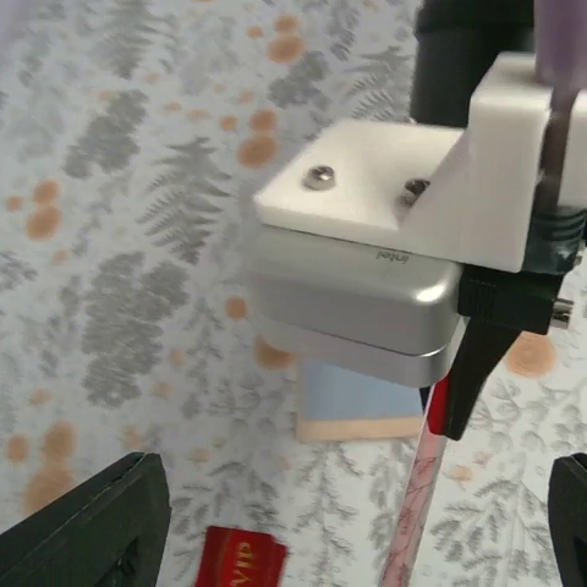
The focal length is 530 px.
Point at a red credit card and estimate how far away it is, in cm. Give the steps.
Pixel: (242, 557)
Endpoints: (202, 556), (283, 566)
Span in pixels = √((283 − 202)² + (566 − 556)²) = 82 px
Real span ≈ 6.2 cm
Distance from the camera = focal length × real span ÷ span in pixels = 530 × 6.2 ÷ 82 = 40.1 cm
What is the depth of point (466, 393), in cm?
17.1
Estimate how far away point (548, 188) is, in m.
0.090
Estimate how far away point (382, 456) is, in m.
0.397
